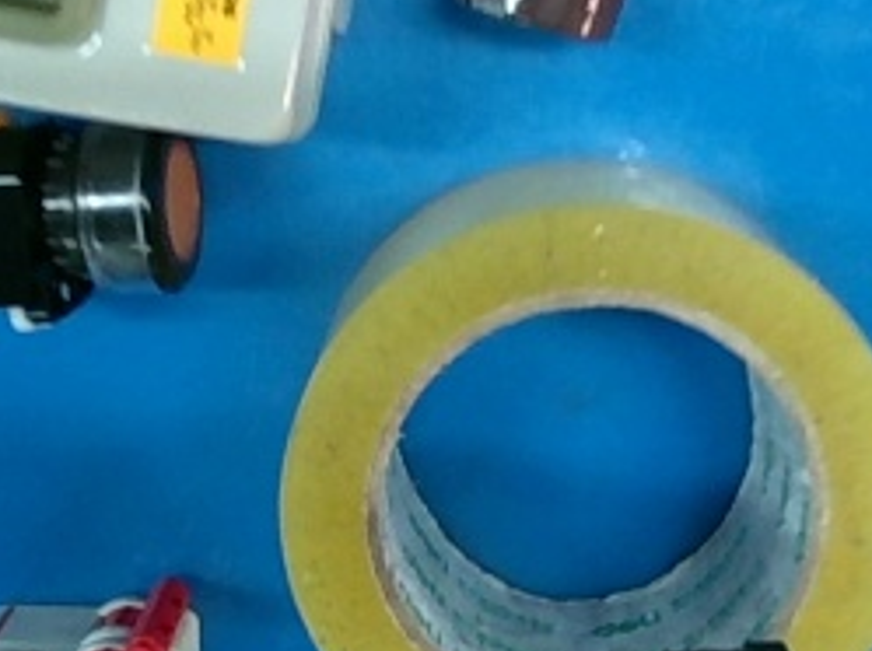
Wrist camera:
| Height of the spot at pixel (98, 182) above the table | 33 mm |
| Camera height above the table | 267 mm |
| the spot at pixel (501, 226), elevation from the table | 49 mm |
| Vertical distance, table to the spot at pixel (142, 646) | 23 mm |
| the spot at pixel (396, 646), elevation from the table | 48 mm |
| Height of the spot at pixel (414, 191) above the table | 0 mm |
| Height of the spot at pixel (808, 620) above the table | 46 mm |
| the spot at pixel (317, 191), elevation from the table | 0 mm |
